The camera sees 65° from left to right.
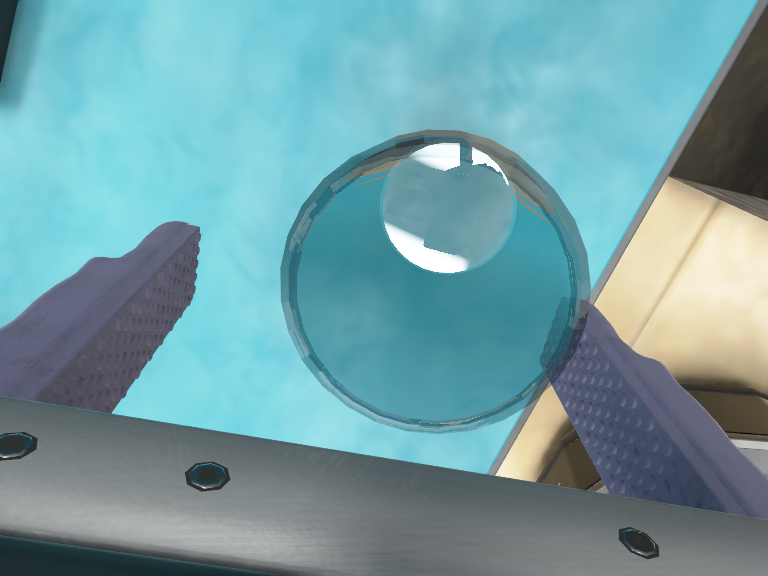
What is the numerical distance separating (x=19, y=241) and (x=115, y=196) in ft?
0.21

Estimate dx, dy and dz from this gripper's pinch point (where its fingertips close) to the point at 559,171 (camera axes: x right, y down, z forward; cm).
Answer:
(8.6, -5.9, 10.1)

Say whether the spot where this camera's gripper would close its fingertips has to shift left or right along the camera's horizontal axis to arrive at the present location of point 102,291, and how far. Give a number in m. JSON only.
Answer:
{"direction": "left", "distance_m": 0.056}

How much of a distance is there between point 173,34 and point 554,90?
185 millimetres

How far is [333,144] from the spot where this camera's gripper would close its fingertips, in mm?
136

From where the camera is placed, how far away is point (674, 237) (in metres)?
1.04

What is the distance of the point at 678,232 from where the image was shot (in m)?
1.03

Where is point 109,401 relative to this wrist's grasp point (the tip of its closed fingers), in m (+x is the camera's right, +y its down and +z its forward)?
(-0.054, 0.020, -0.064)

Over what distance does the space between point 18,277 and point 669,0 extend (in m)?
0.36

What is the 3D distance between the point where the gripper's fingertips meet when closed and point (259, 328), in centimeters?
15.9

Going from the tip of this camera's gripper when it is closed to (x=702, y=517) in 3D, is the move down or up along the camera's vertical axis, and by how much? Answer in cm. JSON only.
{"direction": "down", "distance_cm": 2.7}

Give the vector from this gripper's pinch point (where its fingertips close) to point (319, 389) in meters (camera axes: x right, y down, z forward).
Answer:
(-0.034, 0.054, 0.148)

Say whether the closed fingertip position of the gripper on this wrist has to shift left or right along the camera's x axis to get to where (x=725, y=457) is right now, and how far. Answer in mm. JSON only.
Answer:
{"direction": "right", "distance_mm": 67}

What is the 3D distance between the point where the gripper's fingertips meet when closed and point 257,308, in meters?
0.15

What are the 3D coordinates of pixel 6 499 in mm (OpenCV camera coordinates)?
(-36, 20, 57)

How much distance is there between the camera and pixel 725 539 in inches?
2.94

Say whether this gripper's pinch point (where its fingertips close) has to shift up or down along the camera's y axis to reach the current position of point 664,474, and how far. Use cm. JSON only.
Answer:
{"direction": "down", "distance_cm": 3.4}

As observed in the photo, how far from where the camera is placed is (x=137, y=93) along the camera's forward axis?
0.995ft

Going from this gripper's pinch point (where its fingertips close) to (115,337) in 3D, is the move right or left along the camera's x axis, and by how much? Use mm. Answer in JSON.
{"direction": "left", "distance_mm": 51}

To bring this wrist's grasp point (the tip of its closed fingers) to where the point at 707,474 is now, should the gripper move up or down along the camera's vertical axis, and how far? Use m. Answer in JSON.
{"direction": "down", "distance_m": 0.031}
